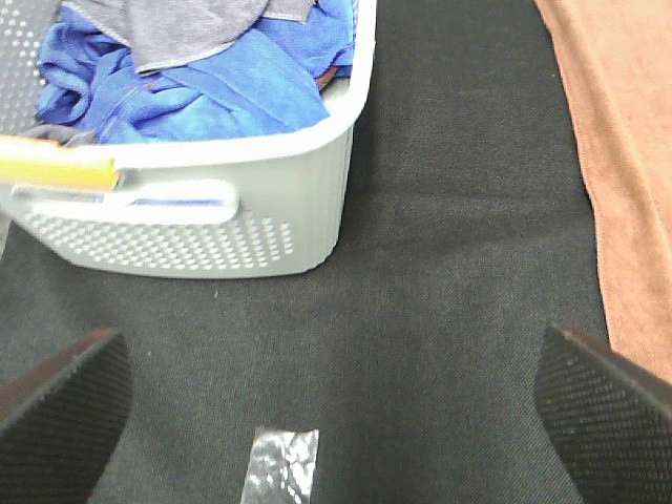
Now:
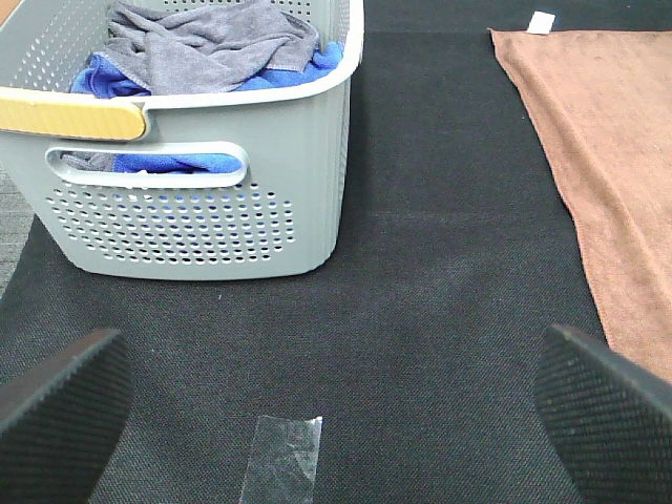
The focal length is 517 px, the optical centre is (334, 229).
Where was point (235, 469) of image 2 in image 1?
[233, 481]
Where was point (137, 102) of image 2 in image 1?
[105, 157]
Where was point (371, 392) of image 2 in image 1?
[368, 405]
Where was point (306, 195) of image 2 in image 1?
[304, 219]
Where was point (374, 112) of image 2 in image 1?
[385, 64]
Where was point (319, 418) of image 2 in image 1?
[316, 432]
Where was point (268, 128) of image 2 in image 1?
[260, 174]
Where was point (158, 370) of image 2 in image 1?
[155, 375]
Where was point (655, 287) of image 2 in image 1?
[670, 298]
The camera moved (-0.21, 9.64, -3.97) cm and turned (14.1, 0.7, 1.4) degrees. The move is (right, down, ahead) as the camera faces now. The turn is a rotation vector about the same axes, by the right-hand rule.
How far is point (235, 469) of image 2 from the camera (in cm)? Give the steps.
Same point in image 1: (233, 481)
Lens distortion: small
Corrected for the turn = (233, 481) rotated by (-14.1, -0.7, -1.4) degrees = (217, 668)
Shift in y = 668 - 469 = 199 px
Pixels from centre = 668 - 229 = 439 px
Depth = (focal length * move down - pixels from centre * move ahead) / shift = (517 * 9.64 - 439 * (-3.97)) / 199 = (4983.88 - (-1742.83)) / 199 = 6726.71 / 199 = 33.8 cm
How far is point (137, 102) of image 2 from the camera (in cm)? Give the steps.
Same point in image 1: (105, 157)
Lens distortion: small
Corrected for the turn = (105, 157) rotated by (-14.1, -0.7, -1.4) degrees = (98, 291)
Shift in y = 291 - 102 = 189 px
Pixels from centre = 291 - 229 = 62 px
Depth = (focal length * move down - pixels from centre * move ahead) / shift = (517 * 9.64 - 62 * (-3.97)) / 189 = (4983.88 - (-246.14)) / 189 = 5230.02 / 189 = 27.7 cm
